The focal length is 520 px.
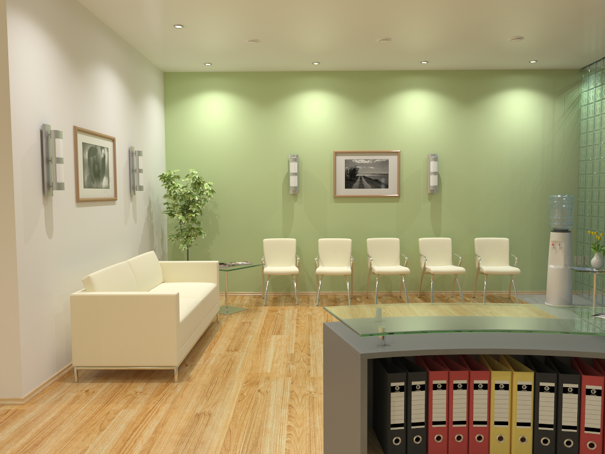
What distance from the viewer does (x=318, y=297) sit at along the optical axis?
7260 mm

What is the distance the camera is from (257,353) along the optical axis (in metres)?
5.11

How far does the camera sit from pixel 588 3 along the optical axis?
5.01 m

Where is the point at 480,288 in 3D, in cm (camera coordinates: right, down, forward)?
(270, 94, 794)

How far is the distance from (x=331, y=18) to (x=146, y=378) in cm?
391

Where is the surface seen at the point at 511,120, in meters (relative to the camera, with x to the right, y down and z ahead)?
(3.10, -1.58, 7.77)

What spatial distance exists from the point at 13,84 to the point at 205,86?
4165mm

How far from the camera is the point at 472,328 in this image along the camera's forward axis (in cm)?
164

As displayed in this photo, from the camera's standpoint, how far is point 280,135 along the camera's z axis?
782 cm

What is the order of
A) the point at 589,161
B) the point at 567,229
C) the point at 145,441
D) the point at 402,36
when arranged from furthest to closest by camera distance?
the point at 589,161, the point at 567,229, the point at 402,36, the point at 145,441

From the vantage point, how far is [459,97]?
305 inches

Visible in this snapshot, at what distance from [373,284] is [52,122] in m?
5.09

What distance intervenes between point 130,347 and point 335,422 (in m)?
2.91

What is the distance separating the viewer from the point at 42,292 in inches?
165

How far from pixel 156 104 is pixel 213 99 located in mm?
861

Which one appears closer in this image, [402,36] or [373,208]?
[402,36]

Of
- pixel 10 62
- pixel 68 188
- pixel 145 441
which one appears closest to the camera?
pixel 145 441

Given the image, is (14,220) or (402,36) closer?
(14,220)

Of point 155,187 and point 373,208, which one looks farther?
point 373,208

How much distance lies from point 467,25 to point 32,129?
14.5 feet

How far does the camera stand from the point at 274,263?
7.70m

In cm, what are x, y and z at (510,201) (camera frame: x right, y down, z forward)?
(311, -39, 785)

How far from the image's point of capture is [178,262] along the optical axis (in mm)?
6241
